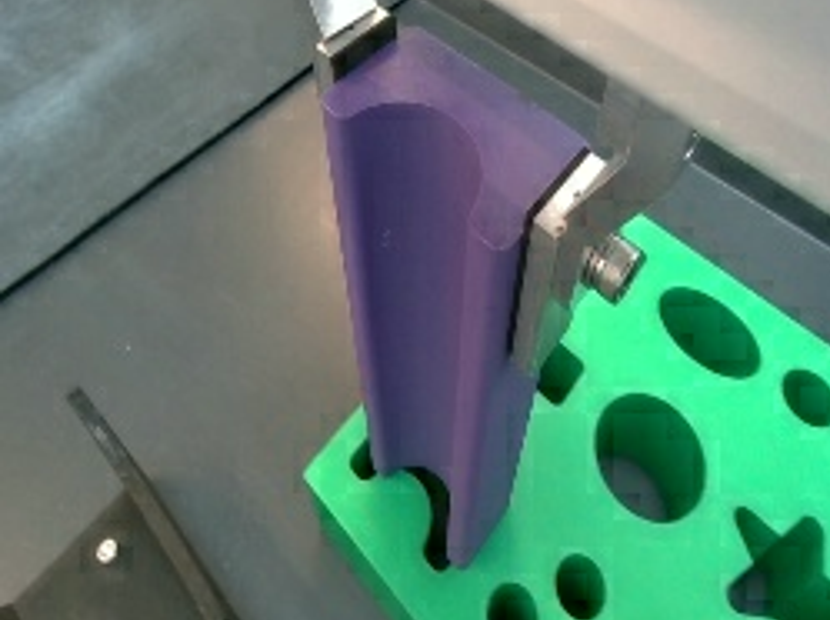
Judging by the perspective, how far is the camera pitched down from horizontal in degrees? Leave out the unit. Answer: 49
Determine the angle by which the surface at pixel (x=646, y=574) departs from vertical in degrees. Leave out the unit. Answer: 89
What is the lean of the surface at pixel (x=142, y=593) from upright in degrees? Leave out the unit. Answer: 89
